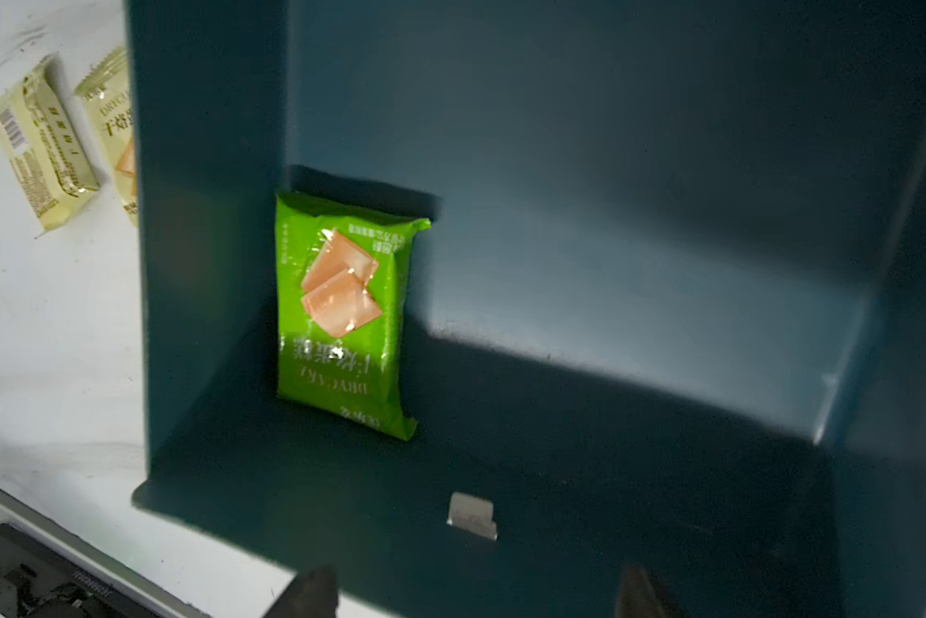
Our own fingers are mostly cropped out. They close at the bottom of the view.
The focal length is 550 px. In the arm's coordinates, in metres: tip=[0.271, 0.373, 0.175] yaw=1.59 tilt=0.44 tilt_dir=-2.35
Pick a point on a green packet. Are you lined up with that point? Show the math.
Green packet: pixel (343, 247)
Spot straight below the gripper: (576, 403)
Offset right in the picture ≈ -0.072 m
Offset up in the picture ≈ 0.048 m
Picture right, in the arm's axes = (cos(yaw), sin(yaw)) = (cos(1.59), sin(1.59)) = (-0.019, 1.000)
Picture up, in the arm's axes = (-sin(yaw), cos(yaw)) = (-1.000, -0.019)
Move = offset right × picture right + offset up × picture up = -0.072 × (-0.019, 1.000) + 0.048 × (-1.000, -0.019) = (-0.047, -0.073) m
Target = tip + move = (0.271, 0.373) + (-0.047, -0.073) = (0.224, 0.300) m
Distance to move = √((-0.047)² + (-0.073)²) = 0.087 m
Lined up (within 0.02 m)? 0.087 ≥ 0.02, so no
